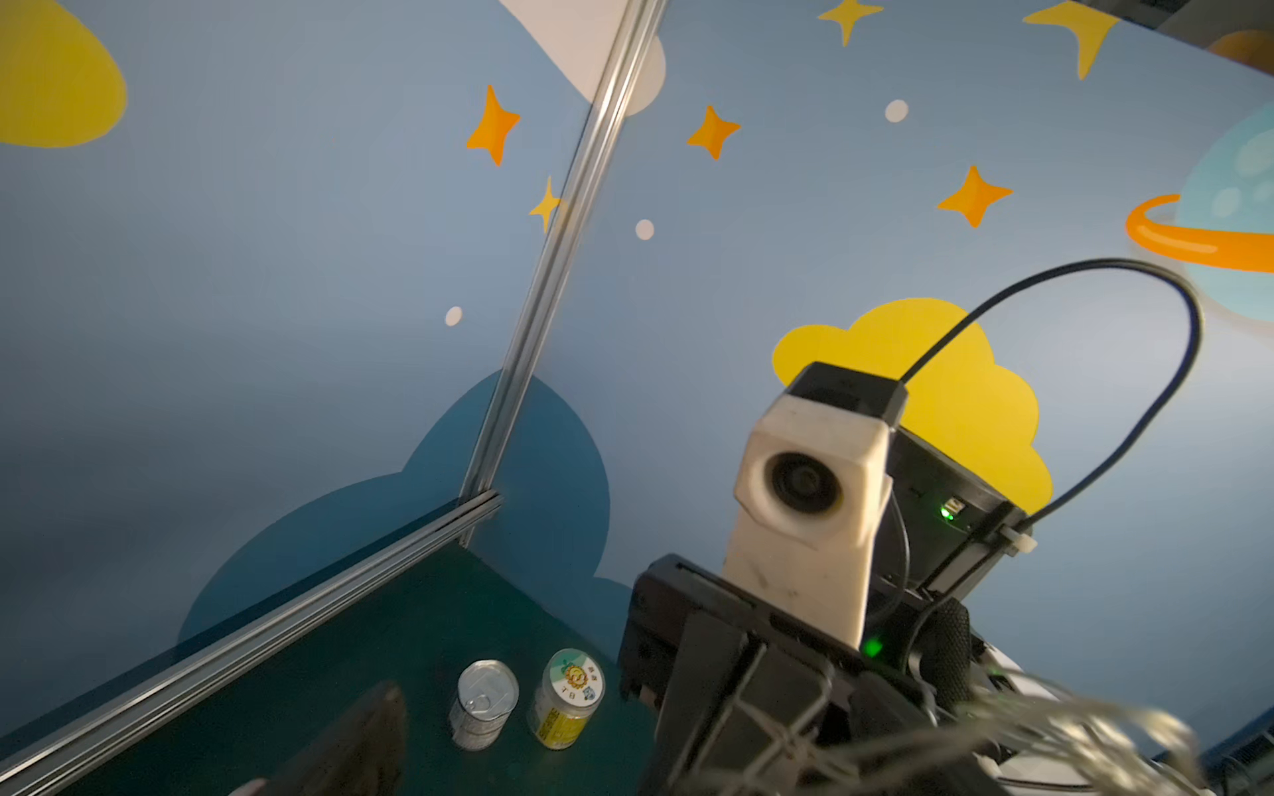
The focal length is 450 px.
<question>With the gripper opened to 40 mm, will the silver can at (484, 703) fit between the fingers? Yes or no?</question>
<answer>No</answer>
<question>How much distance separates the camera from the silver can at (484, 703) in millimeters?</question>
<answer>Its depth is about 527 mm.</answer>
